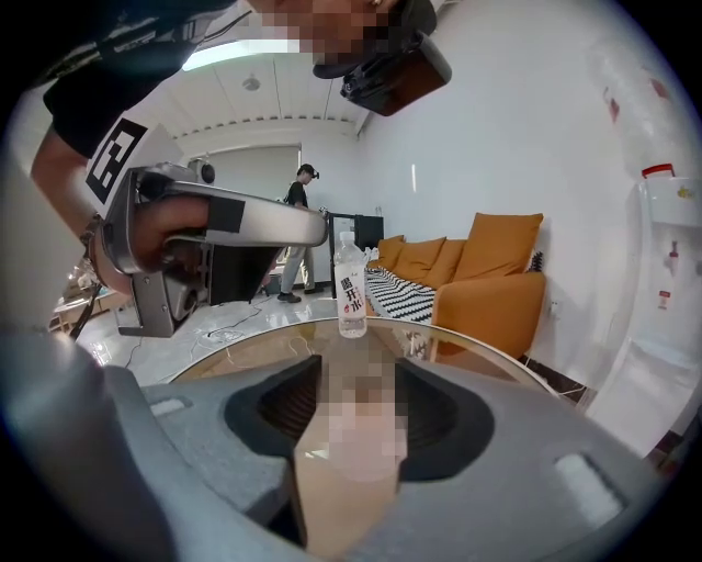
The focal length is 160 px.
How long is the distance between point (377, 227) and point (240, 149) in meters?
2.982

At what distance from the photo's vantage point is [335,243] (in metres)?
2.060

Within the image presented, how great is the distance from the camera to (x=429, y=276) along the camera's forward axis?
3.405 ft

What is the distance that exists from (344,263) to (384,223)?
2.044m

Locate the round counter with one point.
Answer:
[241, 348]

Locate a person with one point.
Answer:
(297, 195)

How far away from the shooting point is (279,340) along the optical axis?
36.9 cm

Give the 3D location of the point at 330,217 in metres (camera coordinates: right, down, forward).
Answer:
(-0.284, -0.732, 1.966)

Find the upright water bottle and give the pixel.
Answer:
(351, 288)

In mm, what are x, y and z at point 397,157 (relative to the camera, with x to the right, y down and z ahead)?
(521, -1413, 1669)

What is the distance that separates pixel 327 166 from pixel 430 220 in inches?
88.15

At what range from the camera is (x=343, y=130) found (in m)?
2.488

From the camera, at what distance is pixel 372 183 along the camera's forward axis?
7.823 feet

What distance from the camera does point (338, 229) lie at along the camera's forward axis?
2.053 m

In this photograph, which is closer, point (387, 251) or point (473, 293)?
point (473, 293)

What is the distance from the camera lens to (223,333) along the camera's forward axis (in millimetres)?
1264

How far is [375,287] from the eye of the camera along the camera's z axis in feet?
3.841

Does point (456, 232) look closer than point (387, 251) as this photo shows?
Yes

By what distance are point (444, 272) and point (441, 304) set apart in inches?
25.62

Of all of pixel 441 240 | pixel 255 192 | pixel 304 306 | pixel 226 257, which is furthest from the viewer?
pixel 255 192
